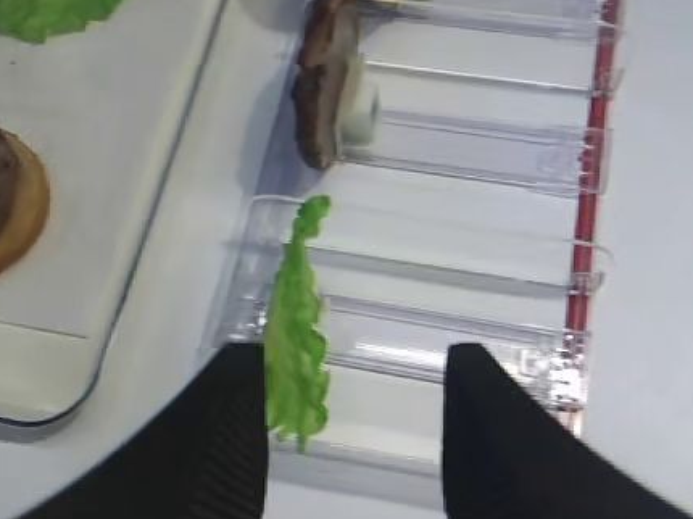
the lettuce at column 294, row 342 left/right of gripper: left
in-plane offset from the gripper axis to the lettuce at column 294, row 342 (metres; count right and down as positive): -0.026, 0.097
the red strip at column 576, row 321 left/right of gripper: right
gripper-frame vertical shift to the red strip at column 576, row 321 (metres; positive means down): 0.127
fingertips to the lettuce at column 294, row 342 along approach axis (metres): 0.177
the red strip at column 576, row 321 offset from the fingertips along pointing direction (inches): 9.8
